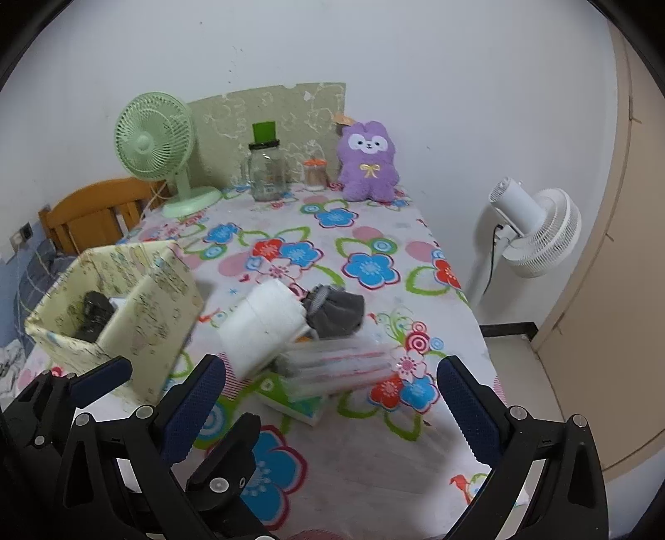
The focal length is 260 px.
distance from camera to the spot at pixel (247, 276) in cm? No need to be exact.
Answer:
34 centimetres
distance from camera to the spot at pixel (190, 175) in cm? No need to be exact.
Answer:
64 centimetres
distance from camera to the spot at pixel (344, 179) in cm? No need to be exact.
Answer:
54 centimetres
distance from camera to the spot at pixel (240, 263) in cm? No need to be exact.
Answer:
37 centimetres
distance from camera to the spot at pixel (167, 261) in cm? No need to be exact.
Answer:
22 centimetres
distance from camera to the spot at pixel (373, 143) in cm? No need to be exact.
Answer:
52 centimetres
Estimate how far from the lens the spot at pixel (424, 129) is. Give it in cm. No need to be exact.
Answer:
56 centimetres
